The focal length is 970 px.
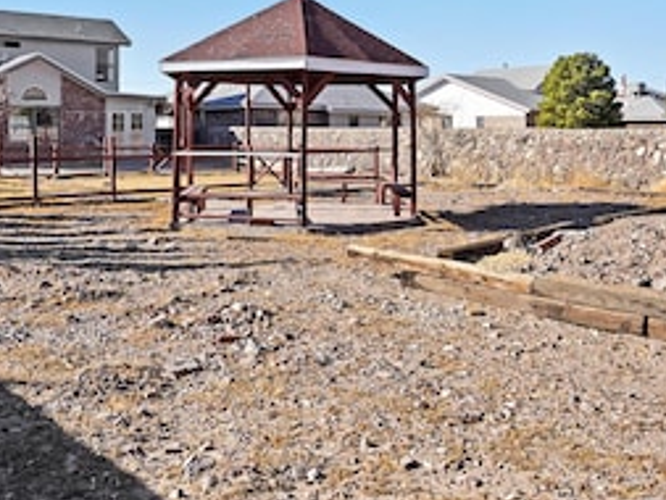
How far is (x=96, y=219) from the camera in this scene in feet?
53.8

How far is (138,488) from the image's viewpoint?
15.0 feet

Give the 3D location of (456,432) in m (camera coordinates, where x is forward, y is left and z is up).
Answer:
(5.07, -0.64, -0.93)

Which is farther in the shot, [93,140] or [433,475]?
[93,140]

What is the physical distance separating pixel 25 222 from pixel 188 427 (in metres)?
11.4

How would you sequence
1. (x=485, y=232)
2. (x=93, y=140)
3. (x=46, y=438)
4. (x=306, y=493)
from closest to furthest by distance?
(x=306, y=493), (x=46, y=438), (x=485, y=232), (x=93, y=140)

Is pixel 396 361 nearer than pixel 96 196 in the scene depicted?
Yes

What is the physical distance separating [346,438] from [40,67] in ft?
106

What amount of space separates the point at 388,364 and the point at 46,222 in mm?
10748

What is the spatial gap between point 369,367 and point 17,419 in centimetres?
209

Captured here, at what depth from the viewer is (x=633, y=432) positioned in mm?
4955

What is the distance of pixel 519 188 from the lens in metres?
22.2

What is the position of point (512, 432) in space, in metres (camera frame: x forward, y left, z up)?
(5.03, -0.92, -0.93)

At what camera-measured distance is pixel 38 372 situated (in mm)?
6499

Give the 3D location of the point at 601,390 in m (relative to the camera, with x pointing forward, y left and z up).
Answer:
(5.72, -1.59, -0.83)

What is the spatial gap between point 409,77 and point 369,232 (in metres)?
2.58

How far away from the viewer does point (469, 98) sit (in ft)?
182

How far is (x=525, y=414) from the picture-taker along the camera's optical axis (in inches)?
209

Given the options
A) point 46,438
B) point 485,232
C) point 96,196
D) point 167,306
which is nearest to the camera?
point 46,438

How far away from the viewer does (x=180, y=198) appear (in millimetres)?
14766

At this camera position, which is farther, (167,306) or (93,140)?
(93,140)

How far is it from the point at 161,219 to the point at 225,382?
10167mm

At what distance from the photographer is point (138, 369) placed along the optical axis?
6.46 metres
